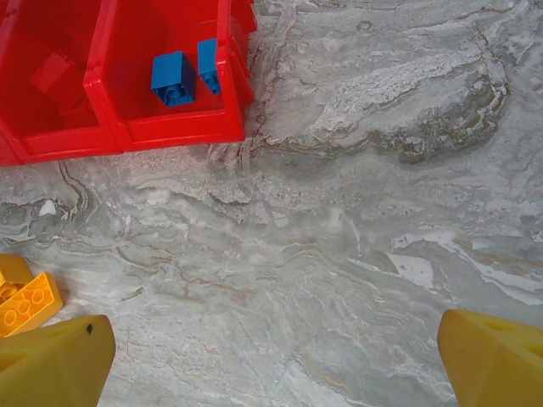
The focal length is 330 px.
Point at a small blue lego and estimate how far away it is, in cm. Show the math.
Position in the image: (174, 74)
Opposite edges: (173, 52), (173, 106)
Size in the image = 106 - 52 = 54 px
Actual size ≈ 5.1 cm
Distance from the camera = focal length * actual size / size in the image = 330 * 5.1 / 54 = 31.2 cm
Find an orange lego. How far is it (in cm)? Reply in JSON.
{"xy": [36, 301], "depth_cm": 29.7}
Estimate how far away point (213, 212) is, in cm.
30.1
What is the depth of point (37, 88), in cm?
34.7
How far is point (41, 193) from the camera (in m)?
0.36
